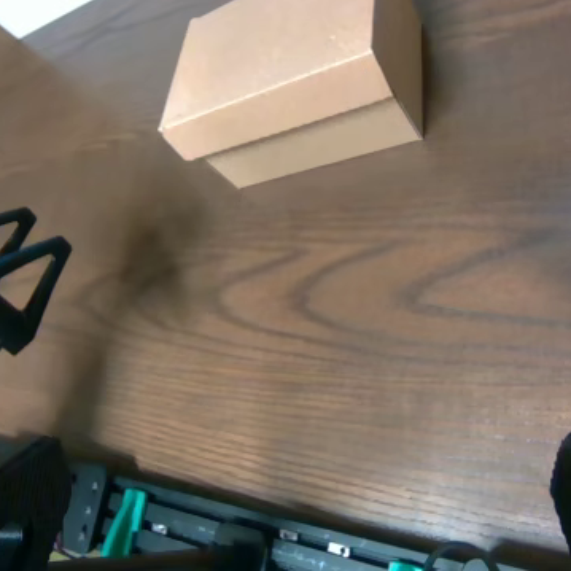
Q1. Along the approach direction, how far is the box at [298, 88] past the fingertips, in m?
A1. about 0.322 m

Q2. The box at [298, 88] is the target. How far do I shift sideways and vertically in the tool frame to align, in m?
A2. left: 0.008 m and up: 0.044 m

